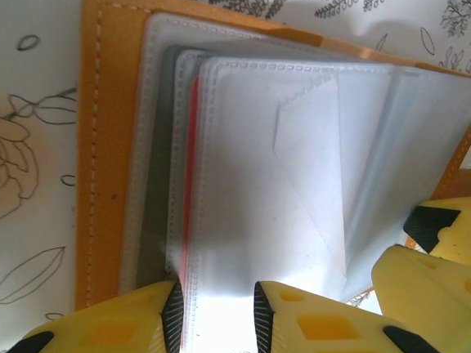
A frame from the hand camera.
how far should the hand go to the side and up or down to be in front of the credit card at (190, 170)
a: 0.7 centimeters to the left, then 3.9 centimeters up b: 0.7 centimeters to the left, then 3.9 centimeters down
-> a
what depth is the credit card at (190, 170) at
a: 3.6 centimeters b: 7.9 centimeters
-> b
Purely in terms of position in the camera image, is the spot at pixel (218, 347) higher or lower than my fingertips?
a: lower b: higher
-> a
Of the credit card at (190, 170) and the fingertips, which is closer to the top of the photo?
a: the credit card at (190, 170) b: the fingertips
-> a
